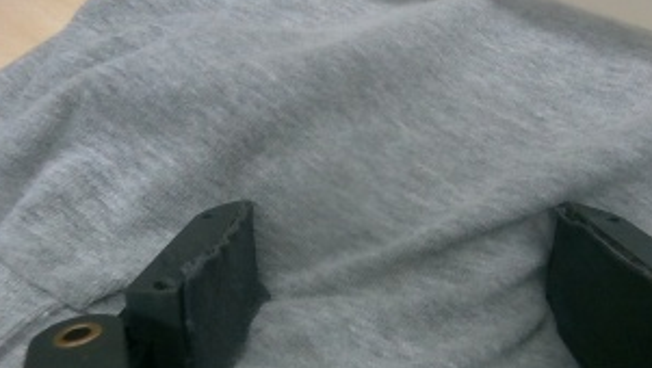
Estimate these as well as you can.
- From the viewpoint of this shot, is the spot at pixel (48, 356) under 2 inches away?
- no
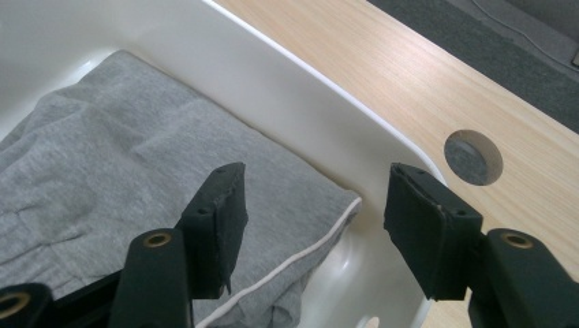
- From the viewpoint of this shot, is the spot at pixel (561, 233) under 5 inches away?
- no
